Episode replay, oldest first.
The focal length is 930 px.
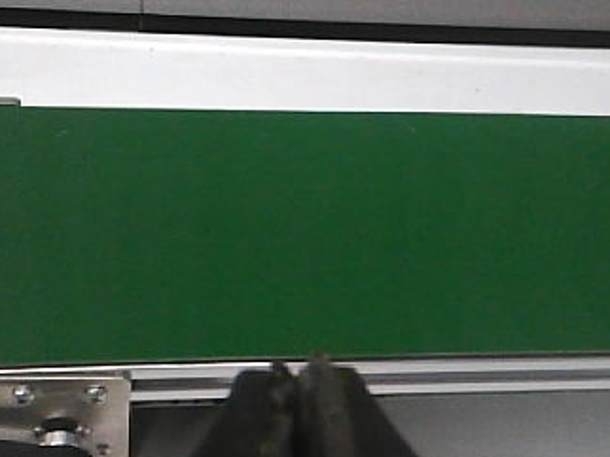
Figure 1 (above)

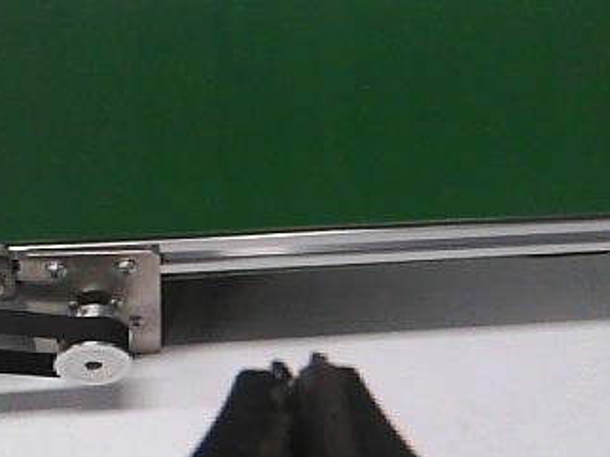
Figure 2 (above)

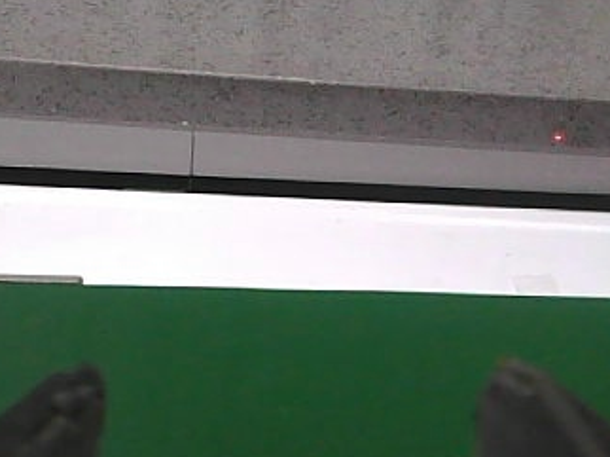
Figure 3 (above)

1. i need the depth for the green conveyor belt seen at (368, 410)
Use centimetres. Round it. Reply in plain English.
The green conveyor belt seen at (368, 410) is at a depth of 42 centimetres.
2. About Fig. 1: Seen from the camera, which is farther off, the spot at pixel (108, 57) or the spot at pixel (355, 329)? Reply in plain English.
Depth comparison of the spot at pixel (108, 57) and the spot at pixel (355, 329): the farther is the spot at pixel (108, 57).
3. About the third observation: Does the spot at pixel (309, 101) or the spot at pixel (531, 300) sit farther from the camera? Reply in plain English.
Depth comparison of the spot at pixel (309, 101) and the spot at pixel (531, 300): the farther is the spot at pixel (309, 101).
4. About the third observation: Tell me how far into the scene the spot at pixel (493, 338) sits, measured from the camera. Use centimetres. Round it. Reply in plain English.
The spot at pixel (493, 338) has a depth from the camera of 46 centimetres.
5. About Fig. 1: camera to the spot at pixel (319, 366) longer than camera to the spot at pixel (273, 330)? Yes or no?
no
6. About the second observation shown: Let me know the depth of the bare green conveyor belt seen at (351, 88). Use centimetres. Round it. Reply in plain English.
The depth of the bare green conveyor belt seen at (351, 88) is 39 centimetres.
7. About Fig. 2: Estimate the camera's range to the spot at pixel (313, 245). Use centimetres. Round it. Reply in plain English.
From where the picture was taken, the spot at pixel (313, 245) is about 34 centimetres away.
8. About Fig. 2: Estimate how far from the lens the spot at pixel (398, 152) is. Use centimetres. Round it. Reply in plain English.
The spot at pixel (398, 152) is at a depth of 37 centimetres.
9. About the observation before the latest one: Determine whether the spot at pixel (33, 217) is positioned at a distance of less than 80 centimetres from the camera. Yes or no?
yes
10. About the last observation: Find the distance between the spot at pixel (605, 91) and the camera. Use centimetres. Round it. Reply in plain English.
From where the picture was taken, the spot at pixel (605, 91) is about 63 centimetres away.
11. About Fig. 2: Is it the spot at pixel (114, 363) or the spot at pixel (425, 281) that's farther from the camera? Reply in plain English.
Comparing the spot at pixel (425, 281) and the spot at pixel (114, 363), the more distant object is the spot at pixel (425, 281).
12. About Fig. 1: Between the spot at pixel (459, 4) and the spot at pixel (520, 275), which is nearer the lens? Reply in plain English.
Between the spot at pixel (520, 275) and the spot at pixel (459, 4), the one more in the foreground is the spot at pixel (520, 275).
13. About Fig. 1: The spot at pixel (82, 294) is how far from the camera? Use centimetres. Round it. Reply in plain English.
The z-distance from the camera to the spot at pixel (82, 294) is 35 centimetres.
